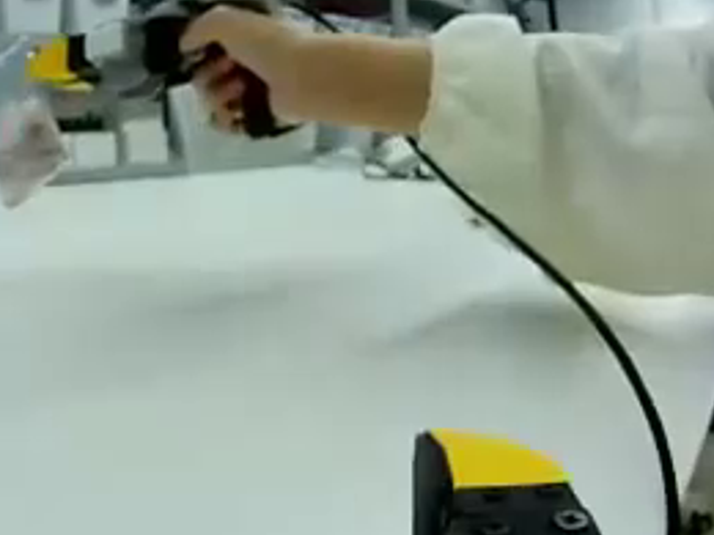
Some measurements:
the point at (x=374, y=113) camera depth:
34.7 centimetres
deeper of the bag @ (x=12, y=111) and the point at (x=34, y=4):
the point at (x=34, y=4)
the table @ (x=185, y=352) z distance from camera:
29.9 centimetres
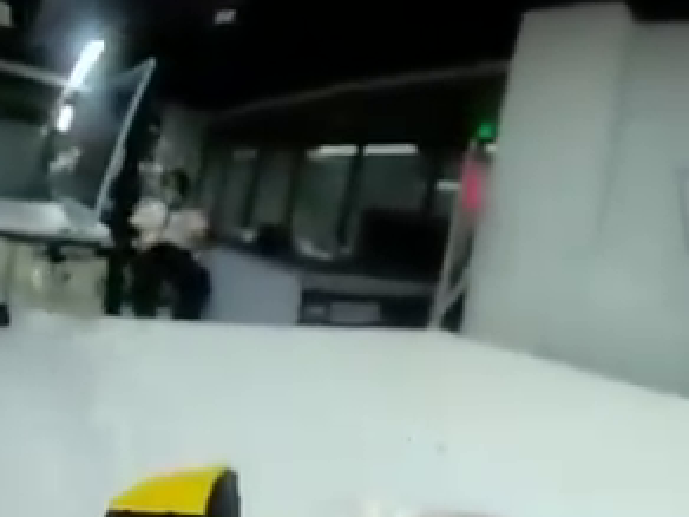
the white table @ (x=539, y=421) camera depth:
57.8 centimetres
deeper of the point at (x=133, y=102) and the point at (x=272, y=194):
the point at (x=272, y=194)
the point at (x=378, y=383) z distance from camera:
66.2 centimetres
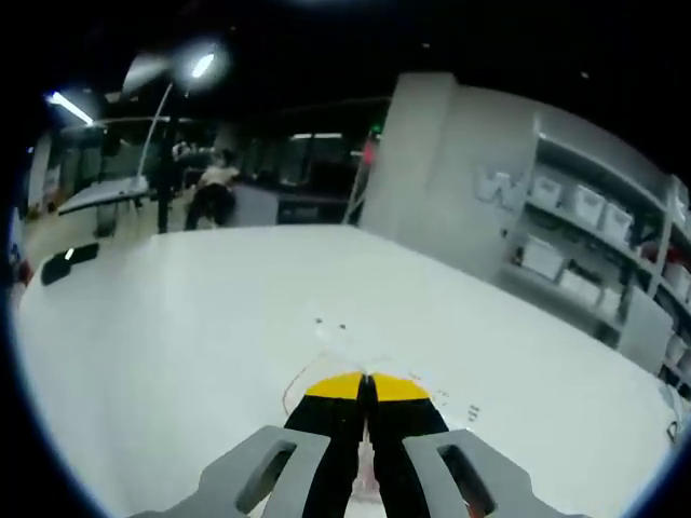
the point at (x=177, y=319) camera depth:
21.6 centimetres
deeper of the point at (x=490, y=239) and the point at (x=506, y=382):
the point at (x=490, y=239)
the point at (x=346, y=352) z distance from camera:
26.5 centimetres
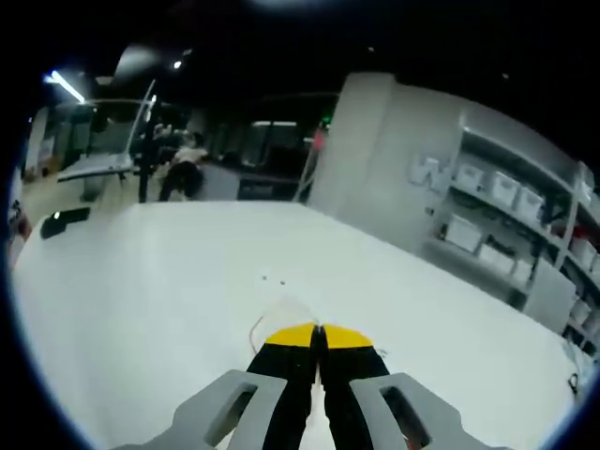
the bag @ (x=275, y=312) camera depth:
26.8 centimetres
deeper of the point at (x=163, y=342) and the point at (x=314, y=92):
the point at (x=314, y=92)
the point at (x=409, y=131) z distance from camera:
213.3 centimetres
